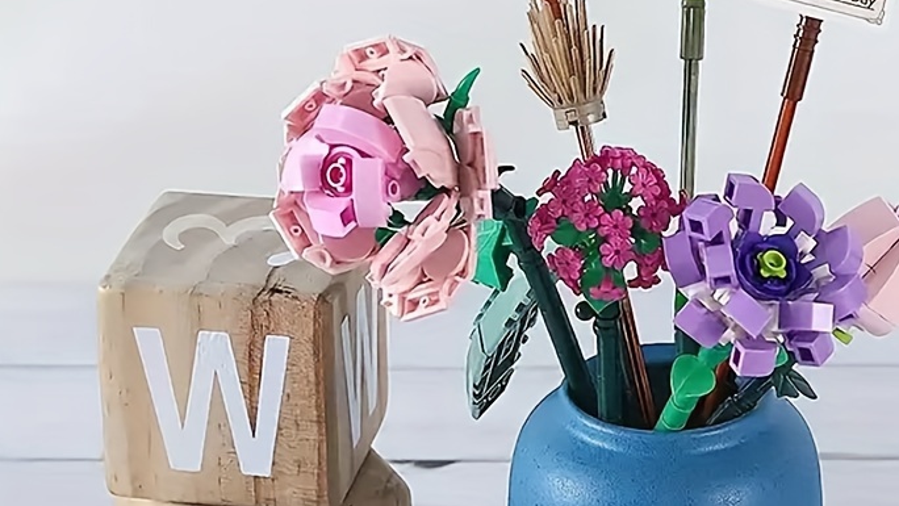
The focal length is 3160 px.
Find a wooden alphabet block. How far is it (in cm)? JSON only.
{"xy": [241, 355], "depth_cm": 85.8}
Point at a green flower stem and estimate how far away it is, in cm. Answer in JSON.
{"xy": [693, 67], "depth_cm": 77.6}
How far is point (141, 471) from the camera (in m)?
0.871
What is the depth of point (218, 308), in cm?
85.6
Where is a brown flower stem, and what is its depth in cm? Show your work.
Pixel: (773, 164)
Edges: (706, 421), (812, 15)
Apparent size = √((812 − 706)² + (421 − 15)²) = 420 px
Actual size ≈ 10.3 cm
Depth = focal length × actual size ÷ apparent size = 3160 × 10.3 ÷ 420 = 77.5 cm
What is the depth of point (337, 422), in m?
0.867
